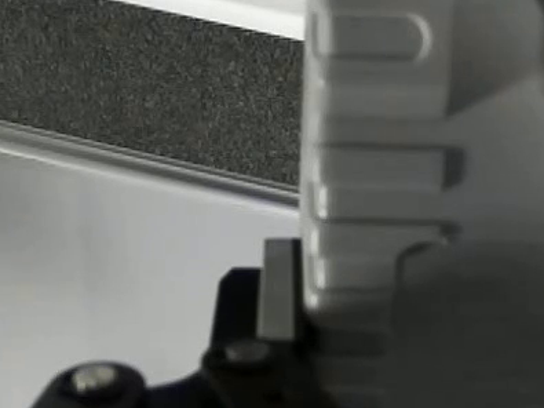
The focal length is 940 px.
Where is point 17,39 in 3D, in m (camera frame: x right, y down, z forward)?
(-0.473, -0.307, 1.751)

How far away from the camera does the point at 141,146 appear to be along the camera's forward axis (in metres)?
1.91

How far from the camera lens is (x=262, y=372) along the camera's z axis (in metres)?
0.12

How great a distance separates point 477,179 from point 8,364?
416mm

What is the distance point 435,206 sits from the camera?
136 mm

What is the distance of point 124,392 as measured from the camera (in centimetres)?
11.8

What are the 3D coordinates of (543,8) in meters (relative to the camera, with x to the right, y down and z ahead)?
(0.037, -0.027, 0.129)

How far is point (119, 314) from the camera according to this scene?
529 millimetres

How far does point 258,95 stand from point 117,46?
0.27 metres

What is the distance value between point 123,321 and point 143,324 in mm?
12

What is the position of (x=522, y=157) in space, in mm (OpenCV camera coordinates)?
(36, -7, 134)

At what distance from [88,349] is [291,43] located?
1.18 meters

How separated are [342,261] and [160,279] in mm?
417

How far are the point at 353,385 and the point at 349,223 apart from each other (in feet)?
0.09

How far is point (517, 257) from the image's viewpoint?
0.451 ft

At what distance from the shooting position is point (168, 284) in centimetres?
54.5

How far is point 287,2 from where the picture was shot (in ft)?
2.39

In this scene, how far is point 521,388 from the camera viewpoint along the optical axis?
0.469ft
